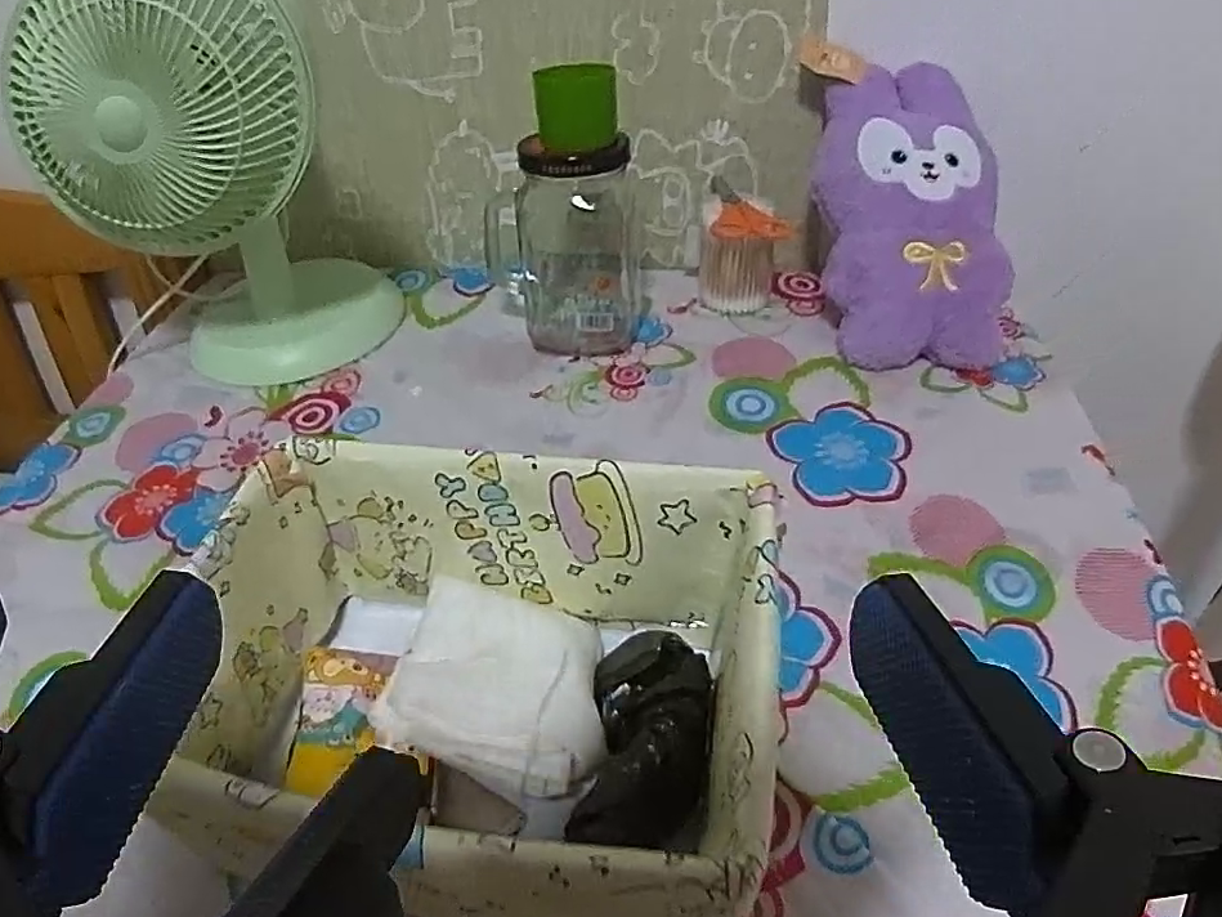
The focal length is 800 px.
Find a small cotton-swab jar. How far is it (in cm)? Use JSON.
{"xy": [734, 263], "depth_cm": 54.8}
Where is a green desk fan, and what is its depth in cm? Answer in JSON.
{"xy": [155, 119], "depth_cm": 39.6}
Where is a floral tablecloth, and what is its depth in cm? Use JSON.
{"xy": [953, 508], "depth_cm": 37.5}
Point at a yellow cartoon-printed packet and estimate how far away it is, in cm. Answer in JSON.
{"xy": [332, 720], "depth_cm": 24.5}
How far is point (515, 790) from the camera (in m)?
0.23
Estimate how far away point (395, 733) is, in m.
0.24
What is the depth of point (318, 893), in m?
0.08
